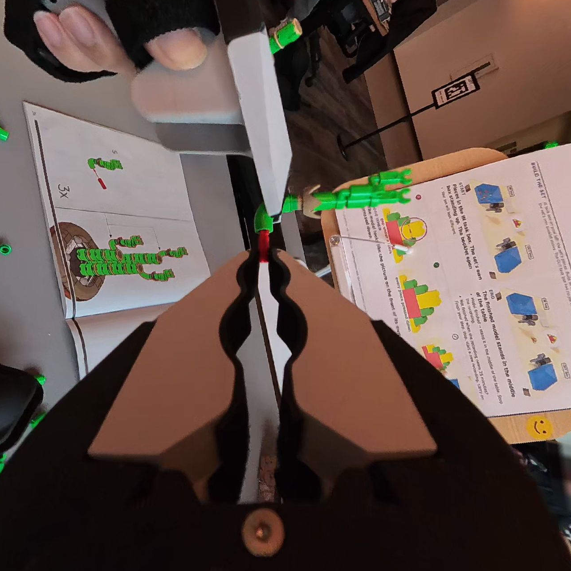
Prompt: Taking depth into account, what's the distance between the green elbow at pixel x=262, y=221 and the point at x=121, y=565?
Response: ~4.8 inches

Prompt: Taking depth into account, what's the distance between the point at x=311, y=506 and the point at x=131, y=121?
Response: ~17.7 inches

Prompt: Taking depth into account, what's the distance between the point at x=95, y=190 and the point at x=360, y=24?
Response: ~108.3 inches

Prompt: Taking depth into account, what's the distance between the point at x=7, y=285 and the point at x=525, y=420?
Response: ~20.3 inches

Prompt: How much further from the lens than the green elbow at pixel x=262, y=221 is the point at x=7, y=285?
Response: ~4.4 inches

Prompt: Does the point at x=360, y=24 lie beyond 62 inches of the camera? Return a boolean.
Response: true

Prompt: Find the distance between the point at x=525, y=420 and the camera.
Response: ~16.0 inches

